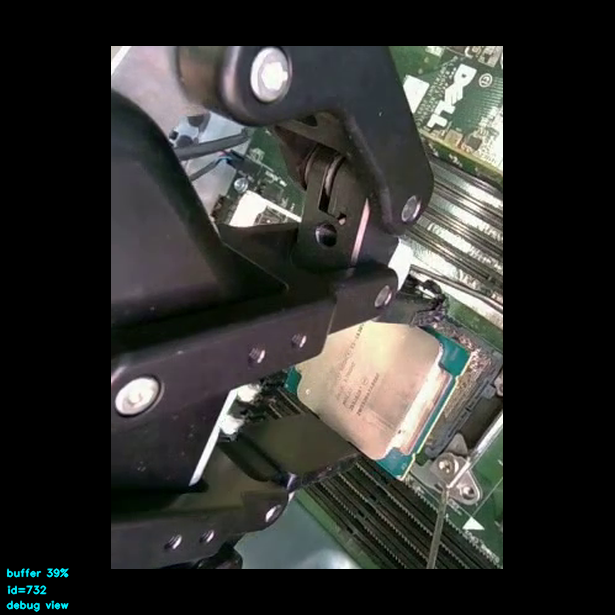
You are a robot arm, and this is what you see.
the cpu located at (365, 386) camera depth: 15.0cm
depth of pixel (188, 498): 9.0cm
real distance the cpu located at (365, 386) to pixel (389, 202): 6.7cm
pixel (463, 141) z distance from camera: 19.9cm
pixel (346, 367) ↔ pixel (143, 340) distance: 9.7cm
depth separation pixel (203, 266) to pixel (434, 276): 12.8cm
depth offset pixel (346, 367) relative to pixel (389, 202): 5.3cm
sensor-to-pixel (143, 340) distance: 6.4cm
